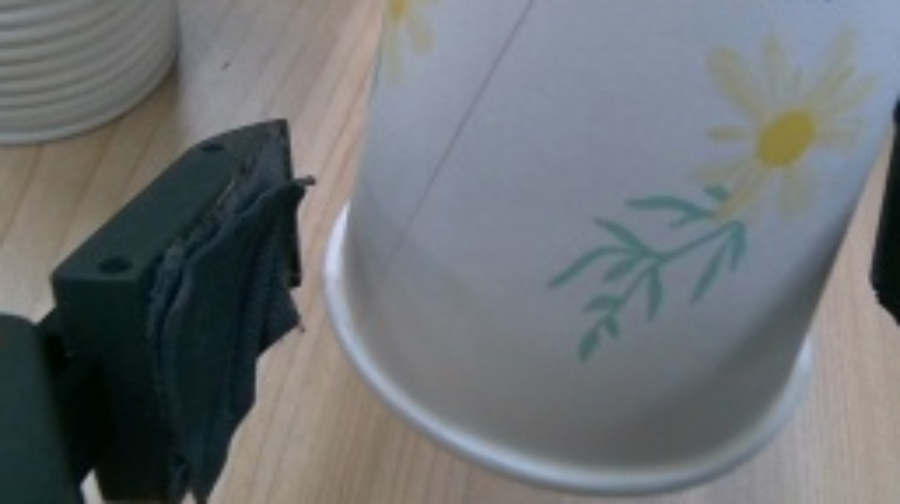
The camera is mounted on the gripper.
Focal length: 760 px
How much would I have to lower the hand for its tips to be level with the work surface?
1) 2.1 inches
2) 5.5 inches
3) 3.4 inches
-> 3
